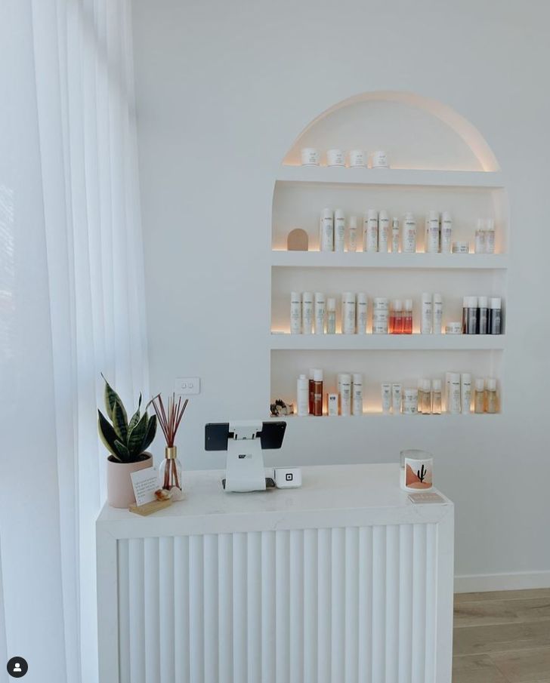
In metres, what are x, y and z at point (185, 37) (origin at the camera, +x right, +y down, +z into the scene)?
(-0.42, -1.42, 2.65)

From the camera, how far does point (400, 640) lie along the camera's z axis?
1729 mm

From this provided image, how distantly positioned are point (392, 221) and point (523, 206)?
2.21 ft

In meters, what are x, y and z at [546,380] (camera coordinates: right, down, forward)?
(1.43, 0.21, 3.00)

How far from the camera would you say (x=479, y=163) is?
303 cm

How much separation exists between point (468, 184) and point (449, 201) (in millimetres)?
167

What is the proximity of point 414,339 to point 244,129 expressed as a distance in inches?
52.4

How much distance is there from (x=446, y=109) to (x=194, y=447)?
6.91 ft

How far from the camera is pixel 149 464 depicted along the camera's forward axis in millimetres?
1664

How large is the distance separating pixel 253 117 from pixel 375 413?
5.22ft

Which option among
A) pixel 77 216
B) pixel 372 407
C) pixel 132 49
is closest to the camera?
pixel 77 216

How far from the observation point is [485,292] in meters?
3.07

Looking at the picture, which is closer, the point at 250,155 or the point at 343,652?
the point at 343,652

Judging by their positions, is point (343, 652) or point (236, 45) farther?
point (236, 45)

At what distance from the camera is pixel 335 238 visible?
2863 millimetres

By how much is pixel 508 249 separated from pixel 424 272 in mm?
432

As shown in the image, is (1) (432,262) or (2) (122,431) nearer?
(2) (122,431)

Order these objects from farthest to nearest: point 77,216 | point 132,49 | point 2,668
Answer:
point 132,49 → point 77,216 → point 2,668

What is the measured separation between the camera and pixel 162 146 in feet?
8.74

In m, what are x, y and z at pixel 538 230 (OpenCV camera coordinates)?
(1.36, -0.57, 2.93)

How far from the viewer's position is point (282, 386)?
9.79 ft

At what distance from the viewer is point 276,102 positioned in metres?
2.72

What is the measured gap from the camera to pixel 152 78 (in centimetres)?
263
